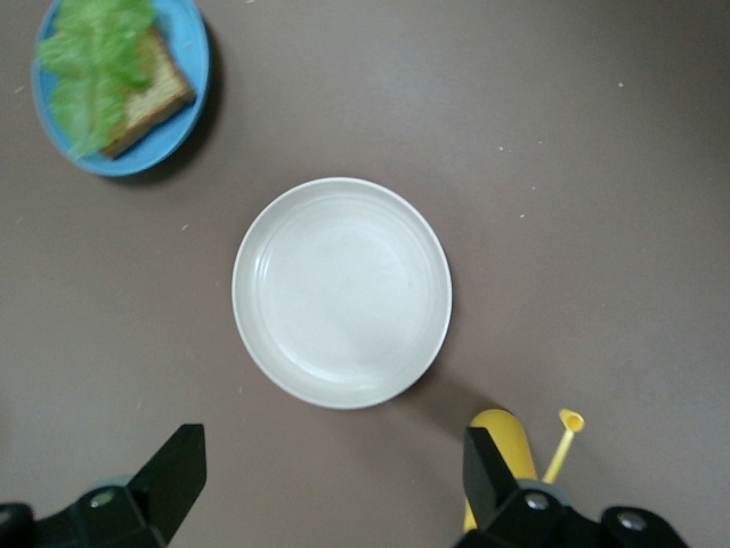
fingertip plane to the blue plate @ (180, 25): 11.3 inches
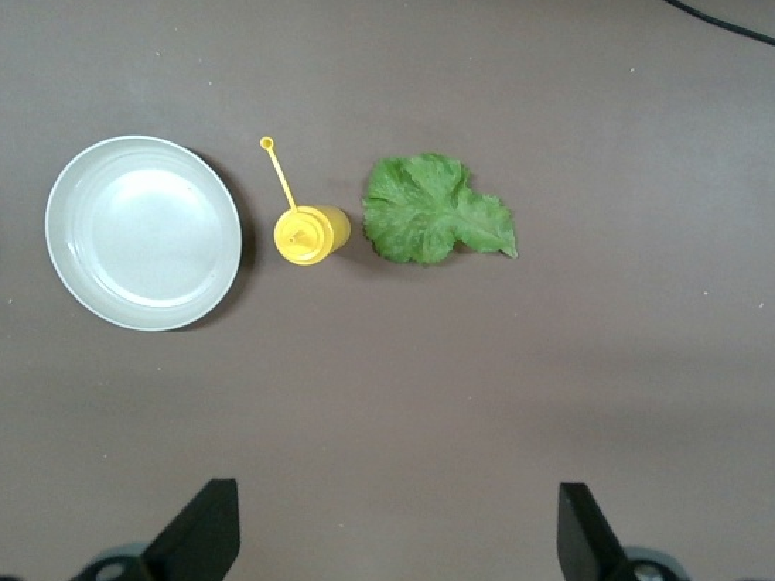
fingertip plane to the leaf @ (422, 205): 16.5 inches
